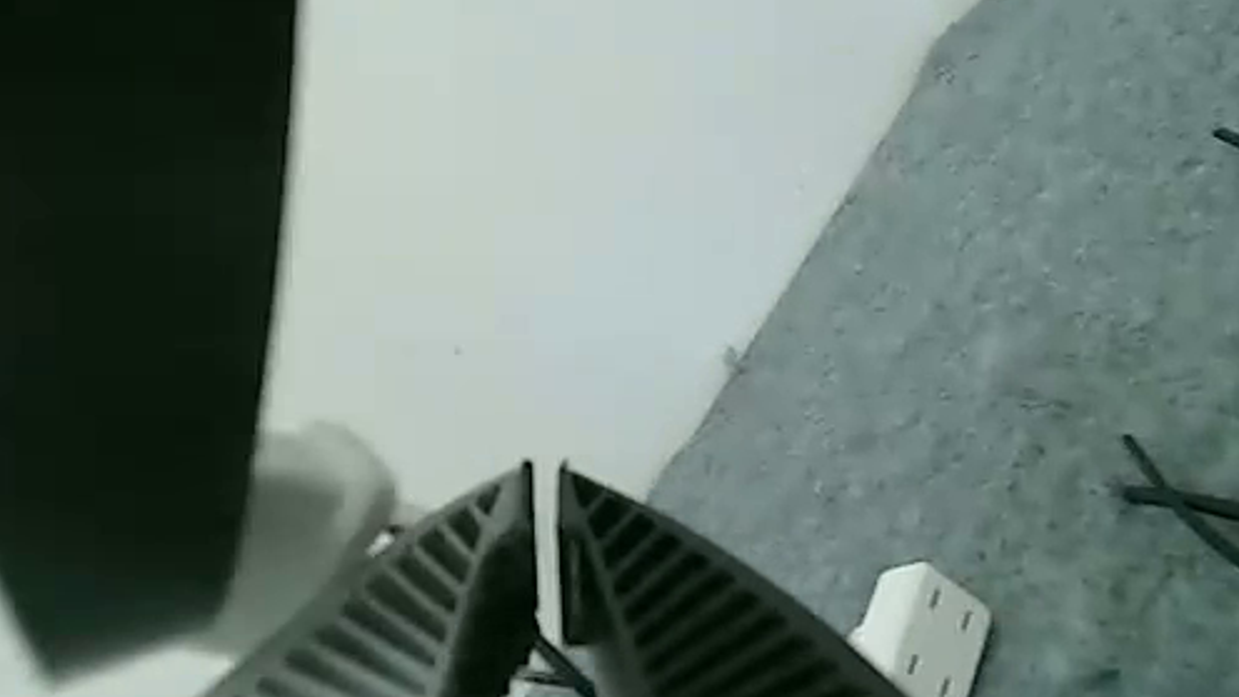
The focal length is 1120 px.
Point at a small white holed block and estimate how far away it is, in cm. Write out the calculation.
Position in the image: (925, 630)
Edge pixels: (875, 584), (975, 678)
Size in pixels = √((975 − 875)² + (678 − 584)²) = 137 px
Physical size ≈ 3.9 cm
Depth = focal length × physical size / size in pixels = 1120 × 3.9 / 137 = 31.9 cm
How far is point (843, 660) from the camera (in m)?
0.093
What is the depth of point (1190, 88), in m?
0.485
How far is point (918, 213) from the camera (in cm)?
60.3
